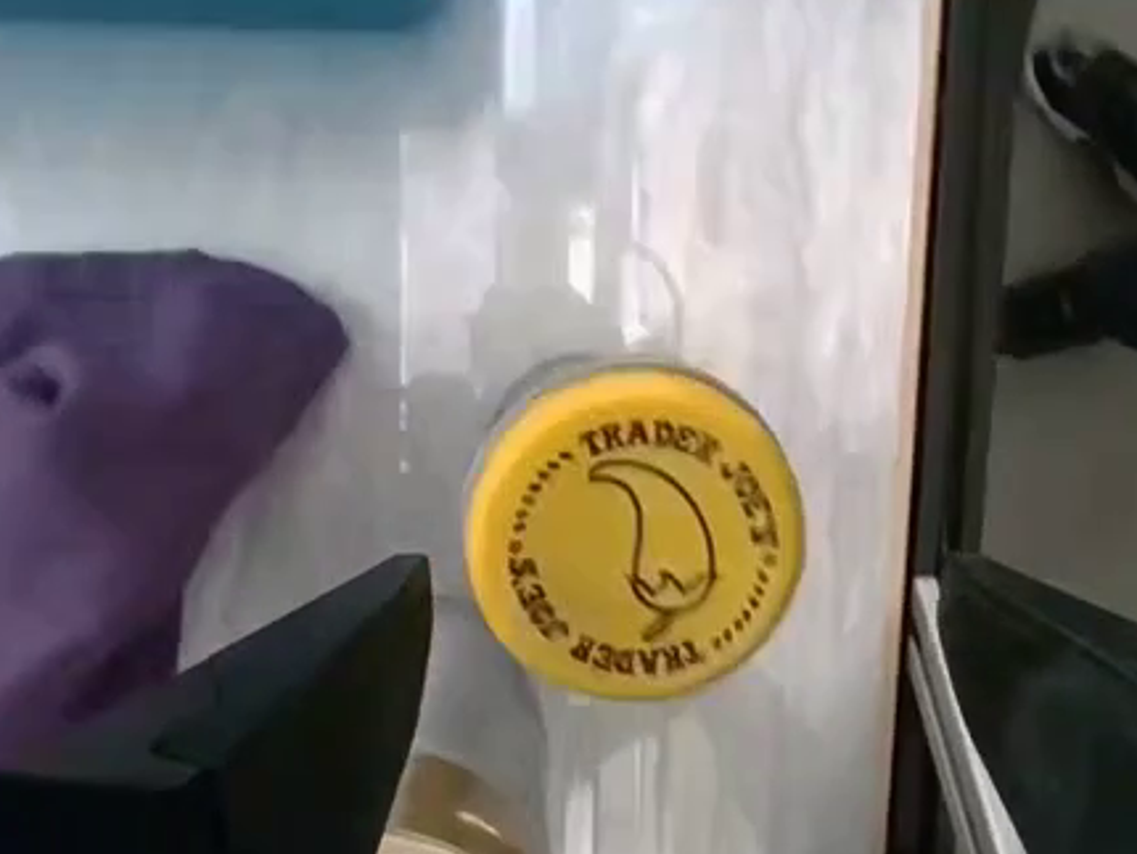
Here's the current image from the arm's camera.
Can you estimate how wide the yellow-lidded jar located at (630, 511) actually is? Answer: I'd put it at 4.6 cm.
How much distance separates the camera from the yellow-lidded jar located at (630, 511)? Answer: Somewhere near 11.7 cm.
